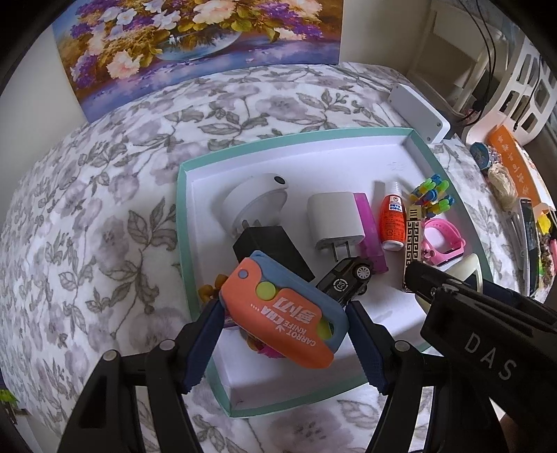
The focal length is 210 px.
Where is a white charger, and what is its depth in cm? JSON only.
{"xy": [335, 222], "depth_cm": 16.6}
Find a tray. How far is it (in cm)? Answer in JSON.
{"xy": [358, 159], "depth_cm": 22.2}
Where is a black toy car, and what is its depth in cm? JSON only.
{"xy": [345, 282], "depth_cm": 14.7}
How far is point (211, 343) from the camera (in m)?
0.088
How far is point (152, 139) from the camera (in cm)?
23.6
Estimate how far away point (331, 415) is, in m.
0.137
